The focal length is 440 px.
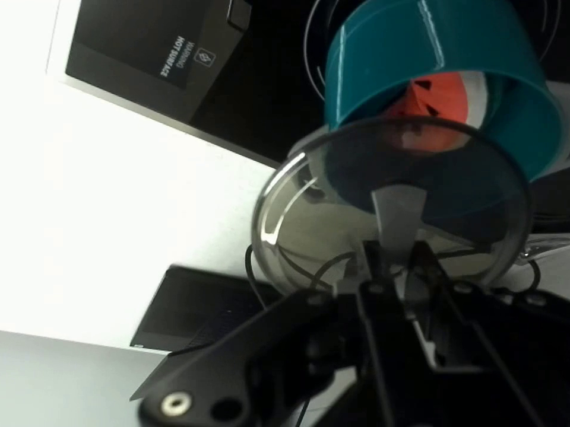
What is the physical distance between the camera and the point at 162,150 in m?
0.352

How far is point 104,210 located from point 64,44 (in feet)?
0.651

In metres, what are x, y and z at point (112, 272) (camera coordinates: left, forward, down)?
(0.217, 0.565, 0.075)

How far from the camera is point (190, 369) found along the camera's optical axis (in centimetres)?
9.5

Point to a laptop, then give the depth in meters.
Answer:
(196, 309), 0.638 meters

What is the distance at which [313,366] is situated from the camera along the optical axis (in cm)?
12.2

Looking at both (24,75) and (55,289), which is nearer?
(24,75)

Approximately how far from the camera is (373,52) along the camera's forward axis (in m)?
0.193

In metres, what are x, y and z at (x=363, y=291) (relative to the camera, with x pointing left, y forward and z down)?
(-0.023, 0.125, 0.023)

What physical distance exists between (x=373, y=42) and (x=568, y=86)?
0.084m

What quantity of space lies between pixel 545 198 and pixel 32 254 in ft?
1.818

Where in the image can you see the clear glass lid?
(310, 232)

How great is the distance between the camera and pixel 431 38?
0.177 m

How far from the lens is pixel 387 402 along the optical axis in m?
0.075

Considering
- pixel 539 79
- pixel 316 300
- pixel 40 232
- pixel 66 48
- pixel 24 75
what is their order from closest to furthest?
pixel 316 300
pixel 539 79
pixel 66 48
pixel 24 75
pixel 40 232

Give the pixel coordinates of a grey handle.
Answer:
(399, 208)

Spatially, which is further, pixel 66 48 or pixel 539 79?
pixel 66 48

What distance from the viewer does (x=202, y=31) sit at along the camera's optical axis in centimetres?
25.3

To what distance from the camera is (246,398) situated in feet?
0.287

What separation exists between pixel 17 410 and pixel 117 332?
0.235 meters
